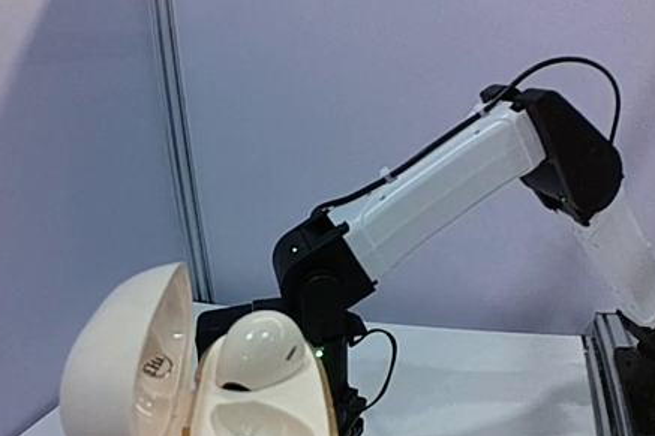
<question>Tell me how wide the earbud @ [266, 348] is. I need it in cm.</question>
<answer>1.4 cm</answer>
